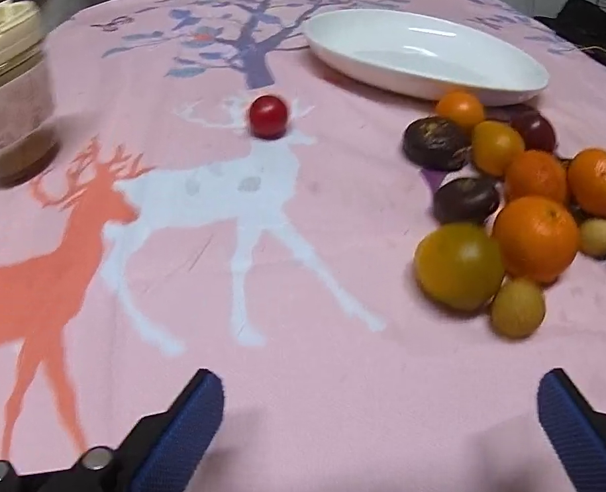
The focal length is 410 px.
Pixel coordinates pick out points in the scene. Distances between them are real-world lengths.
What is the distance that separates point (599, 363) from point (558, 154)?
20.3 centimetres

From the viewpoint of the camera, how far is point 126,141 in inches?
10.62

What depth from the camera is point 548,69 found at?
0.429 metres

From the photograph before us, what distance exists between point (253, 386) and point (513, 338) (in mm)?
114

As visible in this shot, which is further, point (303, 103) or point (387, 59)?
point (387, 59)

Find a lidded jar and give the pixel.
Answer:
(1, 90)

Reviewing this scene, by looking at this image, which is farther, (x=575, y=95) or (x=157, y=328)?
(x=575, y=95)

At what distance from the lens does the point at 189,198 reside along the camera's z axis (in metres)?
0.225

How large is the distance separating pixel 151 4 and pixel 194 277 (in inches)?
23.66

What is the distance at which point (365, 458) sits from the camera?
0.126 meters

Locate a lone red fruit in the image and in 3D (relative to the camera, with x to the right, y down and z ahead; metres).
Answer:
[268, 116], at (-0.025, -0.086, 0.266)

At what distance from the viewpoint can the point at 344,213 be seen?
0.719 feet

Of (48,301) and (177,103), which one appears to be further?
(177,103)

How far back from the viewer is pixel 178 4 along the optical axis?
1.824ft

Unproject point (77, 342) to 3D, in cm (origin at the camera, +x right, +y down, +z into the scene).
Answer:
(-10.3, 4.1, 16.0)

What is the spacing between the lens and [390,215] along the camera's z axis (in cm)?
21.9

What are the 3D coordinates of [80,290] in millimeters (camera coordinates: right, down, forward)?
(-111, 20, 179)

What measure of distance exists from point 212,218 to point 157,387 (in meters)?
0.096

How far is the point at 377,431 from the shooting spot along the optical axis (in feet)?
0.436
